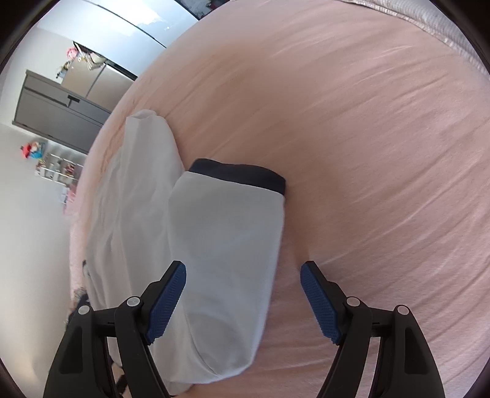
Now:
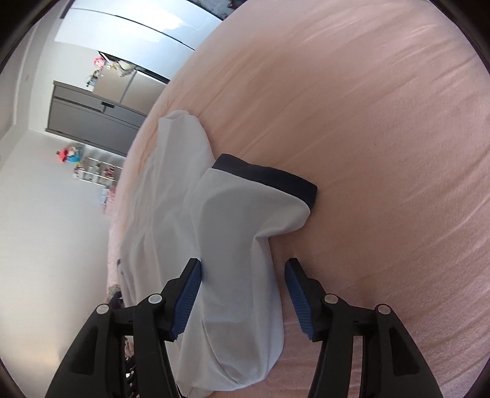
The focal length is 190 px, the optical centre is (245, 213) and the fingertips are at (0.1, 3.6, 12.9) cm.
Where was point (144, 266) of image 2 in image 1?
[111, 266]
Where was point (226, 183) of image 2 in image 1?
[203, 185]
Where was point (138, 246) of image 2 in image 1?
[105, 246]
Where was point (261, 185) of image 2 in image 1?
[237, 185]
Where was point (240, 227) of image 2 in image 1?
[216, 226]
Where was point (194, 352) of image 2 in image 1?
[167, 347]
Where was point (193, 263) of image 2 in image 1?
[175, 266]
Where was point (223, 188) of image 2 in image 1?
[200, 190]
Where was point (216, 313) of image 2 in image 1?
[199, 306]
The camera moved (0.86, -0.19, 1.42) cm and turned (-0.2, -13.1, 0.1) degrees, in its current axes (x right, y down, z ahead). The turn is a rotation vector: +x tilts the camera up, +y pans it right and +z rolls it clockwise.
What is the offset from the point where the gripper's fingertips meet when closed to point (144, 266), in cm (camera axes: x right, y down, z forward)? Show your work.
In image 1: (111, 266)
Lens distortion: too large to triangulate
Estimated depth ≈ 24.3 cm
Right of the camera ≈ -14.9 cm
Down from the camera ≈ 7.8 cm
From the fingertips = (right, down, depth) - fingertips = (-14.9, 7.8, 24.3) - (0.1, 3.6, 12.9) = (-15.0, 4.2, 11.4) cm
Would the fingertips close on that exact spot? no
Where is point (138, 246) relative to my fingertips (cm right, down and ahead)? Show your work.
In image 1: (105, 246)
Lens distortion: too large to triangulate
Estimated depth ≈ 26.2 cm
Right of the camera ≈ -16.9 cm
Down from the camera ≈ 5.2 cm
From the fingertips = (right, down, depth) - fingertips = (-16.9, 5.2, 26.2) - (0.1, 3.6, 12.9) = (-17.0, 1.6, 13.3) cm
Would the fingertips close on that exact spot? no
